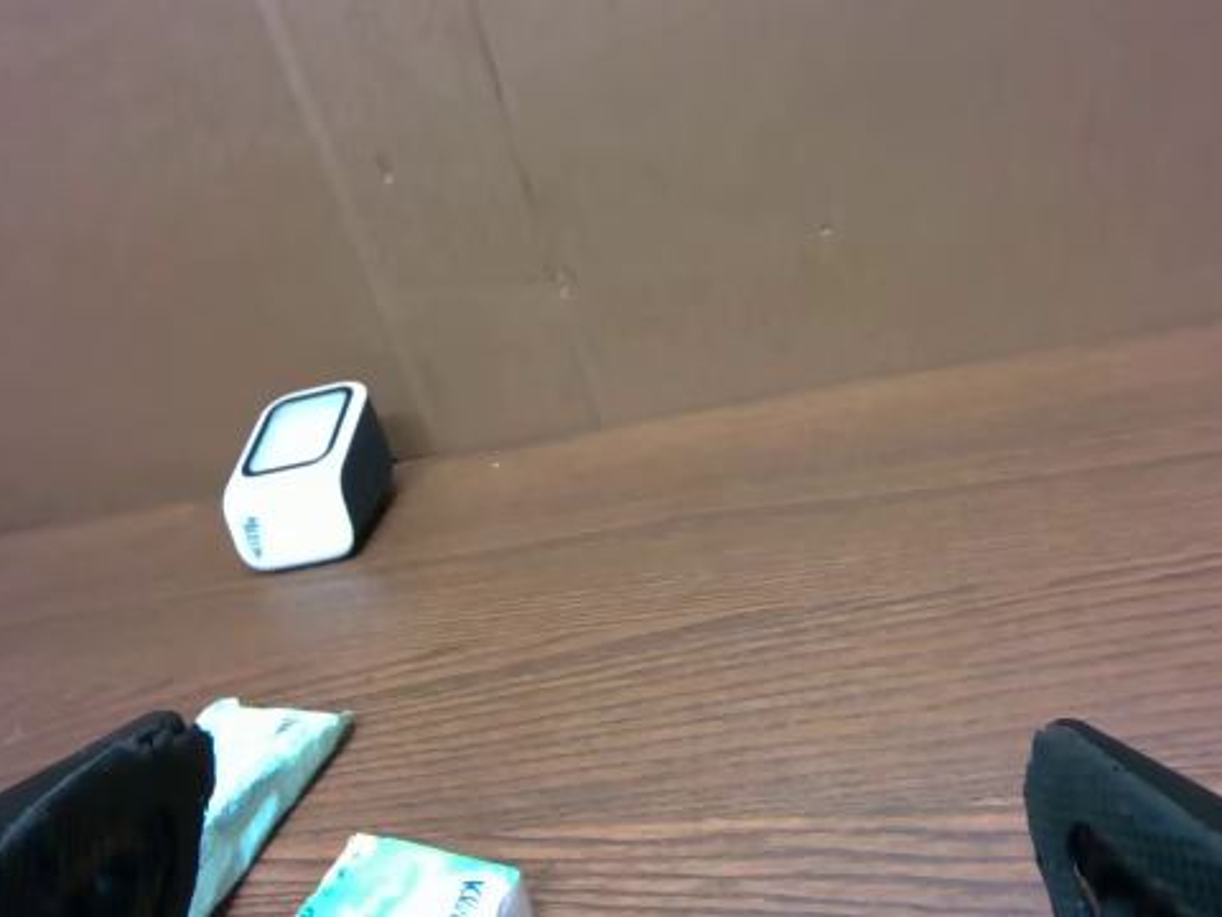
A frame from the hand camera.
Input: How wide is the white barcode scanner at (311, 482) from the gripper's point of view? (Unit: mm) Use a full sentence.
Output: The width of the white barcode scanner at (311, 482) is 120 millimetres.
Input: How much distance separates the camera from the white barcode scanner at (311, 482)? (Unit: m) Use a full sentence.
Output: From the lens, the white barcode scanner at (311, 482) is about 0.549 metres away.
